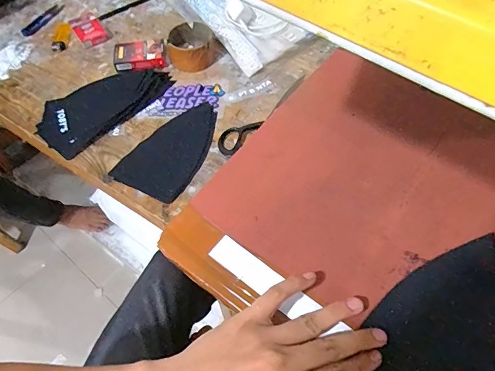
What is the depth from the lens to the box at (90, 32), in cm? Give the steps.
Opposite edges: (80, 16), (100, 44)
Physical size across the line of sight ≈ 6.9 cm
Apparent size = sqrt((100 - 80)^2 + (44 - 16)^2) = 34 px
Focal length ≈ 380 px
Distance = focal length * physical size / apparent size = 380 * 6.9 / 34 = 77.1 cm
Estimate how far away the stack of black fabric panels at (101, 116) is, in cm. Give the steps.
Opposite edges: (51, 148), (162, 72)
Physical size across the line of sight ≈ 23.4 cm
Apparent size = sqrt((162 - 51)^2 + (148 - 72)^2) = 135 px
Distance = focal length * physical size / apparent size = 380 * 23.4 / 135 = 65.9 cm
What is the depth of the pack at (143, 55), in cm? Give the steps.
Opposite edges: (113, 57), (165, 53)
Physical size across the line of sight ≈ 9.7 cm
Apparent size = sqrt((165 - 113)^2 + (57 - 53)^2) = 52 px
Distance = focal length * physical size / apparent size = 380 * 9.7 / 52 = 70.9 cm
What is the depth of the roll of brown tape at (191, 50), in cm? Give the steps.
Opposite edges: (175, 26), (207, 68)
Physical size across the line of sight ≈ 9.7 cm
Apparent size = sqrt((207 - 175)^2 + (68 - 26)^2) = 53 px
Distance = focal length * physical size / apparent size = 380 * 9.7 / 53 = 69.5 cm
